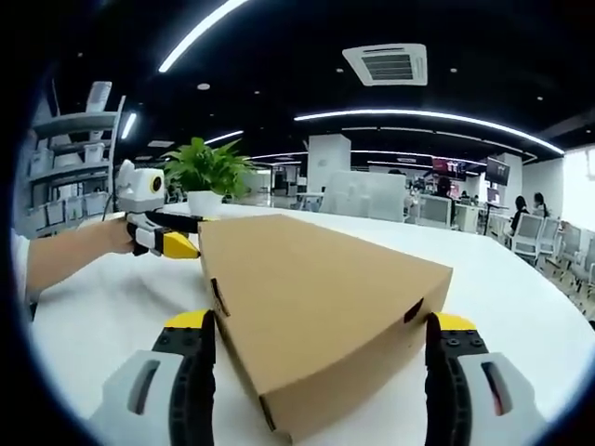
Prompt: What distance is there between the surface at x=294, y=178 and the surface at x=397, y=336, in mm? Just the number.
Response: 5377

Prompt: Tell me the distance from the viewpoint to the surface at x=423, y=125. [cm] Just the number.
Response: 374.9

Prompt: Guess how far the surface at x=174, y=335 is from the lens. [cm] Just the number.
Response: 6.6

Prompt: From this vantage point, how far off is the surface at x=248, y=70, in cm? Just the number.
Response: 207.1

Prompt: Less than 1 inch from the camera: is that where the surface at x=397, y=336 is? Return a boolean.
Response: false

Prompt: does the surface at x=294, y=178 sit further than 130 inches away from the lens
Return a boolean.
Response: true

